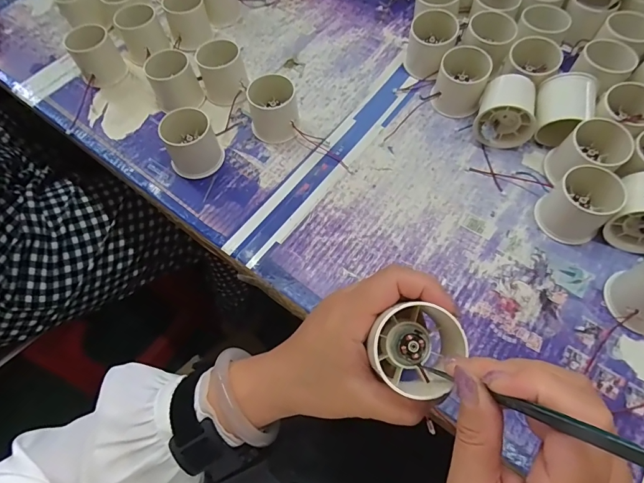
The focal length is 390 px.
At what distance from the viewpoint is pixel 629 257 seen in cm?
35.3

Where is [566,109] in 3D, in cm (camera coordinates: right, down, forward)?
(23.7, -12.8, 37.8)

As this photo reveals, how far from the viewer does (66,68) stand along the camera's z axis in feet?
1.677

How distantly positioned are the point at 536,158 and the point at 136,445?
1.437 feet

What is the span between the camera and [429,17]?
1.409ft

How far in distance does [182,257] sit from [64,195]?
0.213 metres

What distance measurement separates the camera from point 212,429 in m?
0.260

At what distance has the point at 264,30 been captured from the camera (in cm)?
52.9

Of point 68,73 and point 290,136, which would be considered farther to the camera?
point 68,73

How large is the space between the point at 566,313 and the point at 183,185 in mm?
388

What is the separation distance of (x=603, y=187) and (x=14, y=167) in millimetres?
744

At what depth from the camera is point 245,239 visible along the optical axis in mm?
383

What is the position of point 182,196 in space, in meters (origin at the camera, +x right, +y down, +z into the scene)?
(-0.147, -0.047, 0.412)

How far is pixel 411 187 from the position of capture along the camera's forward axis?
0.402m

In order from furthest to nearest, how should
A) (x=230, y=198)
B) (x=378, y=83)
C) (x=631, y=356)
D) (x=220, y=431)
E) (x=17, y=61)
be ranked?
1. (x=17, y=61)
2. (x=378, y=83)
3. (x=230, y=198)
4. (x=631, y=356)
5. (x=220, y=431)

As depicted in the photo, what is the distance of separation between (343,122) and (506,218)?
0.671ft

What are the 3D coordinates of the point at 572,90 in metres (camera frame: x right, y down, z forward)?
(0.246, -0.148, 0.383)

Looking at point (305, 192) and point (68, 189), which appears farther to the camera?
point (68, 189)

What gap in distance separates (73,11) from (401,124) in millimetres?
456

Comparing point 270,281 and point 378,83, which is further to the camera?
point 378,83

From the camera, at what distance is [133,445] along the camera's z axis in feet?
0.850

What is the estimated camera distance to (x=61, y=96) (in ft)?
1.609

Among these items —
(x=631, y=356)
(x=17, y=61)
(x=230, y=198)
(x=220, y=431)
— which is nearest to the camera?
(x=220, y=431)
